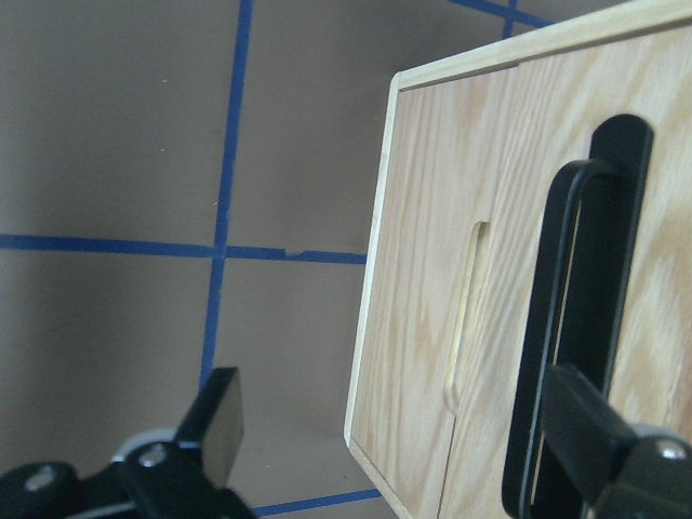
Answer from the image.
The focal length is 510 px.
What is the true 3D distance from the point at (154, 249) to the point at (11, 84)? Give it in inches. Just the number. 5.5
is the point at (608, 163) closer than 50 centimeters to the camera yes
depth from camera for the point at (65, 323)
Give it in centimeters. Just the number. 36.6
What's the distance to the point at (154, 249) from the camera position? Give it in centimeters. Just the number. 38.0
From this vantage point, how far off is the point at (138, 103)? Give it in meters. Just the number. 0.357
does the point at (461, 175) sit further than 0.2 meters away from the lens yes
